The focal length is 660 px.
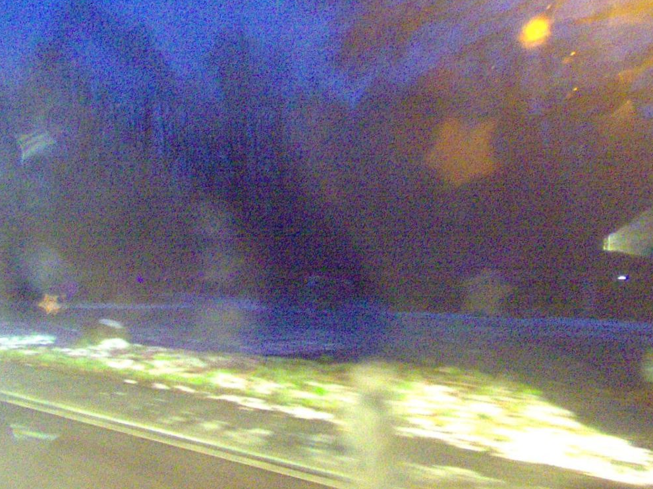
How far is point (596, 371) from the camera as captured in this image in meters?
11.6

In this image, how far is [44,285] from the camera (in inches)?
1530

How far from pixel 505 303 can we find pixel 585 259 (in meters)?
19.0

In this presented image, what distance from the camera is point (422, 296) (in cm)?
6077

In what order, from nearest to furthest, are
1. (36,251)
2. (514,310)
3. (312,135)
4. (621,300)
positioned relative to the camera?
(514,310), (621,300), (36,251), (312,135)

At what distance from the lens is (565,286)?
159 ft

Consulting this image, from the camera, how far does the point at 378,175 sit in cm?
5460

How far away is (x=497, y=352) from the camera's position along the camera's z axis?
14666 millimetres

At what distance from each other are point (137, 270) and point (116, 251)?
195cm

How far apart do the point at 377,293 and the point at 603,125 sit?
36.0 m

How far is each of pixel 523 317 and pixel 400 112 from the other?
82.5 ft

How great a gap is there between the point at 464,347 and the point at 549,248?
32607 millimetres

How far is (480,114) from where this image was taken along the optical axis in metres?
12.3

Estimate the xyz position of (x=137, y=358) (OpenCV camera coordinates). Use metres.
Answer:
(-3.15, 1.85, 10.64)

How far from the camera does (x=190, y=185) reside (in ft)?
216

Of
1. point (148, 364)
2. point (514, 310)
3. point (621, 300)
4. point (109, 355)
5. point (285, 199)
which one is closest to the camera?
point (148, 364)

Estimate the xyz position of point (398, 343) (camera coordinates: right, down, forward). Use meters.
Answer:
(1.74, 2.38, 16.52)

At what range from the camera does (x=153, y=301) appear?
40.9 m

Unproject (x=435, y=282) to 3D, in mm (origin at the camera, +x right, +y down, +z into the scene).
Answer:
(9323, 3197, 58484)

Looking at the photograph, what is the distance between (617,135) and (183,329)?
42.5ft

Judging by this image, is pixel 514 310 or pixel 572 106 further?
pixel 514 310

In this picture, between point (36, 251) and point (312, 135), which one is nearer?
point (36, 251)
